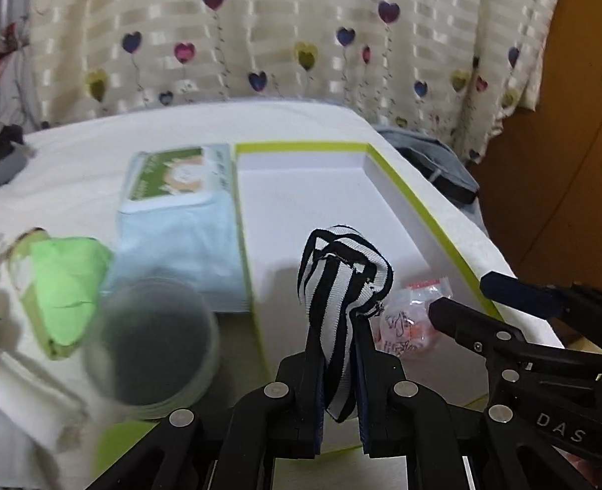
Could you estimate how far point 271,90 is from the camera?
622 millimetres

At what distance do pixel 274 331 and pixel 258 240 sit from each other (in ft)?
0.269

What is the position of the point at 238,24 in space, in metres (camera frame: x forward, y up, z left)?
(0.503, 0.449, 0.141)

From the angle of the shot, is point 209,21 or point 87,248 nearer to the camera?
point 87,248

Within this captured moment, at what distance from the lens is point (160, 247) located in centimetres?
16.0

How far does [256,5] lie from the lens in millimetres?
475

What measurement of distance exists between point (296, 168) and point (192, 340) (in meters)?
0.247

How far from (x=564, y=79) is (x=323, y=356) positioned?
0.993 m

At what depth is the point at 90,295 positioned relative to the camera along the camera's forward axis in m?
0.148

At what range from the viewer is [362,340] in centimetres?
9.5

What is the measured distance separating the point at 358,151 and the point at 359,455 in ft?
0.971

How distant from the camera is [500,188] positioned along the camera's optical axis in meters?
0.857

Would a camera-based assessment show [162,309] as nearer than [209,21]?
Yes

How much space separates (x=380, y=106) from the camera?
794 millimetres

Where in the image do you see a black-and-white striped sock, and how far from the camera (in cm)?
[343,300], 9.9 cm

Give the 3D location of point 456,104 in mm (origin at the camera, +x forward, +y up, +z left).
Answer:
(787, 441, -468)

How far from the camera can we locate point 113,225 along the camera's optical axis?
246 mm
